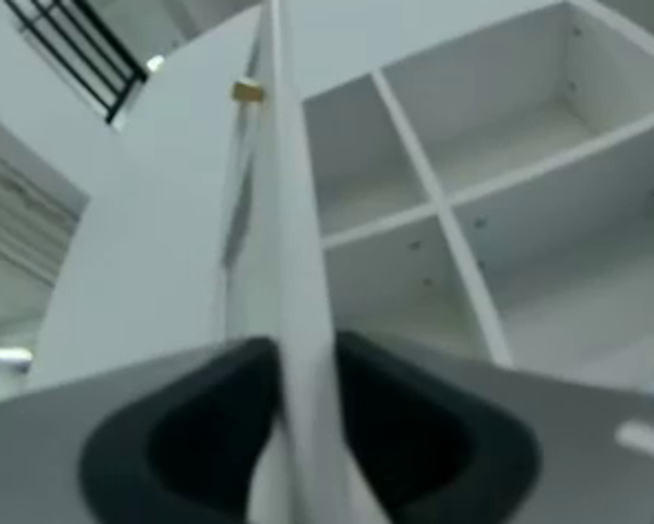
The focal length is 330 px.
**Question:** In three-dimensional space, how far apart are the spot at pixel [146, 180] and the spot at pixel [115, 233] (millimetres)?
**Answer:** approx. 236 millimetres

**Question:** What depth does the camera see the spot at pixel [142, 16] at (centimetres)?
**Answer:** approx. 245.1 centimetres

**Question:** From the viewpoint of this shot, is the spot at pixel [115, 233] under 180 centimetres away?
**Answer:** yes

